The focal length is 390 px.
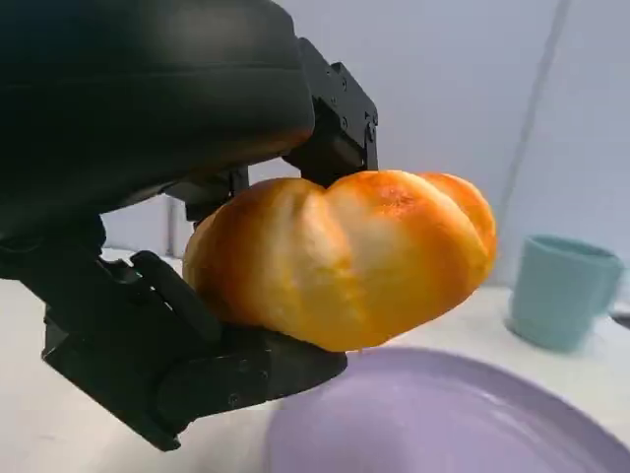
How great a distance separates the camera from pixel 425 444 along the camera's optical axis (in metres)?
0.232

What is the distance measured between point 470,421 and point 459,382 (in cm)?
3.2

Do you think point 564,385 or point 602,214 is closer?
point 564,385

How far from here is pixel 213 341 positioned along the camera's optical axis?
9.1 centimetres

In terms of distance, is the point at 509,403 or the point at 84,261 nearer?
the point at 84,261

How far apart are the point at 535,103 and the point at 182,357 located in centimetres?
46.5

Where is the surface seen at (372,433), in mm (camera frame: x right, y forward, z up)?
(32, 235, -119)

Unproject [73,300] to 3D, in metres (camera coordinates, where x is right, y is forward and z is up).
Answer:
(-0.048, 0.075, -0.012)

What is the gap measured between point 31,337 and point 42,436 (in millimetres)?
110

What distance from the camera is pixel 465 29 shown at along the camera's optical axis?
1.303 feet

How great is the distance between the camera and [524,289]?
0.369 meters

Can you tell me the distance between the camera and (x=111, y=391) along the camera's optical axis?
3.22 inches

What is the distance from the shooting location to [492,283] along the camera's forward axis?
0.517 meters

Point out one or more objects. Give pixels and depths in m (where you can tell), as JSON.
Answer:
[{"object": "bread roll", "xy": [340, 258]}, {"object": "plate", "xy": [443, 425], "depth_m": 0.248}, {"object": "mug", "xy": [561, 290], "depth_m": 0.347}]

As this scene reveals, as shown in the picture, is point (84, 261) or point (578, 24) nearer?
point (84, 261)

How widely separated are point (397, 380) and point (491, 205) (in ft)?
0.917

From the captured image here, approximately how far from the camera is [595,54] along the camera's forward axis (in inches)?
16.01

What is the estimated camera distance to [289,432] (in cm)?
22.6
